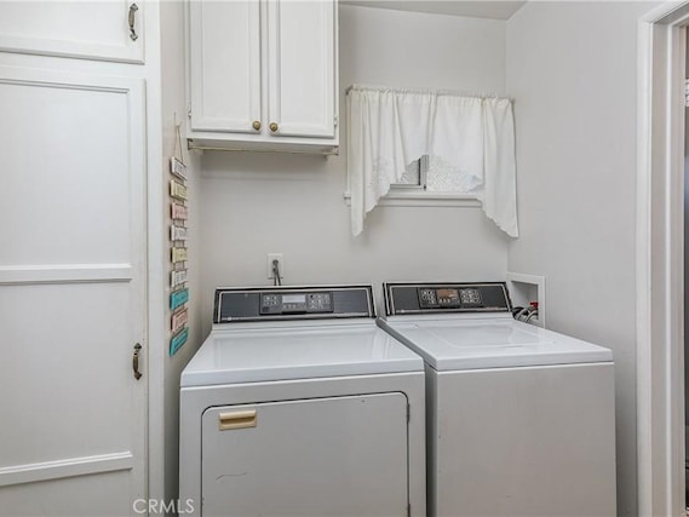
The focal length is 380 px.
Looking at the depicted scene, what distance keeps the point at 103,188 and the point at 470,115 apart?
181 centimetres

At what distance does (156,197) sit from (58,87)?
42 centimetres

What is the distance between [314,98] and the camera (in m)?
1.70

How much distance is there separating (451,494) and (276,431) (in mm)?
591

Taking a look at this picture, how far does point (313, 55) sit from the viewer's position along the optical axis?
5.57ft

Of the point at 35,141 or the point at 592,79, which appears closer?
the point at 35,141

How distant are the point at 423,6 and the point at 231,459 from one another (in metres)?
2.33

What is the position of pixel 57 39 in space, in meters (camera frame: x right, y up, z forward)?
(-0.88, 0.67, 1.17)

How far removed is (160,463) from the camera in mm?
1244

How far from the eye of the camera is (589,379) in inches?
51.0

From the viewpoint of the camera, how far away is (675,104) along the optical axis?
1393 millimetres

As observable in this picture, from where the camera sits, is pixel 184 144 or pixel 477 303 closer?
pixel 184 144

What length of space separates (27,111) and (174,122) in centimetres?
44

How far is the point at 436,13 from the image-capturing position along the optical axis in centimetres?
217

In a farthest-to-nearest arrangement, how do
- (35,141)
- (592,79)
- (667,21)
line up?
(592,79)
(667,21)
(35,141)

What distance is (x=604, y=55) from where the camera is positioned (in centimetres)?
156

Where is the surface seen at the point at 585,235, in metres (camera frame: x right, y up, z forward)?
(1.05, 0.10, 1.67)

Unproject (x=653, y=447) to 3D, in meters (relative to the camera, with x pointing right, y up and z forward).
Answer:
(1.12, -0.68, 1.39)

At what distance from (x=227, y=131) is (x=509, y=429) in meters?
1.56

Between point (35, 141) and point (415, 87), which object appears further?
point (415, 87)

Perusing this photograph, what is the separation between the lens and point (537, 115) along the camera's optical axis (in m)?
1.98

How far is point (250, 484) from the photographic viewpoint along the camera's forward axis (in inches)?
44.8

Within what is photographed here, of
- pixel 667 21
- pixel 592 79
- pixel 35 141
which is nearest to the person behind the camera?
pixel 35 141
